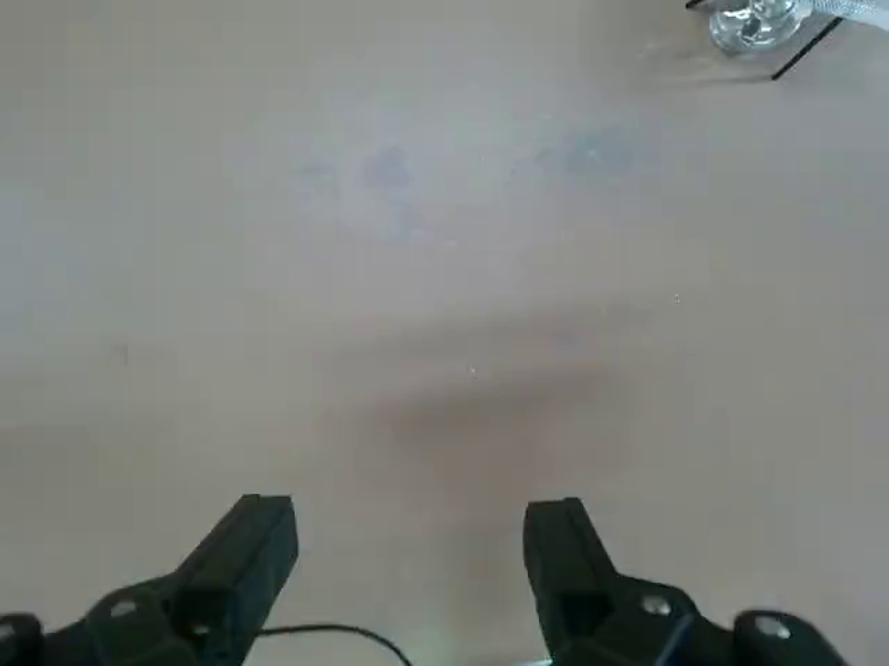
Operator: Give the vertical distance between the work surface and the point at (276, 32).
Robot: about 0.0 cm
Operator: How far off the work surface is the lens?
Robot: about 58.0 cm
